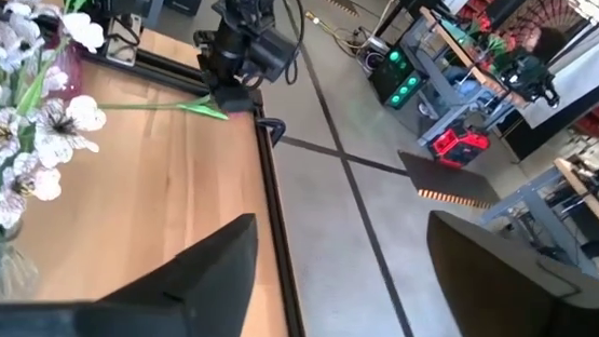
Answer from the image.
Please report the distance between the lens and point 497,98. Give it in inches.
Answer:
The camera is 126.8 inches from point 497,98.
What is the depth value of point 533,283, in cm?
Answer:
Approximately 6.2 centimeters.
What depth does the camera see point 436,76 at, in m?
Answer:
Roughly 3.310 meters.
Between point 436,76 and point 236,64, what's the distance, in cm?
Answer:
Estimated: 309.9 centimeters.
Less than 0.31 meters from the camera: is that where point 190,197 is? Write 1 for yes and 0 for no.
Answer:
0
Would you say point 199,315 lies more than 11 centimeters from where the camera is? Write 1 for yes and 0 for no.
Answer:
0
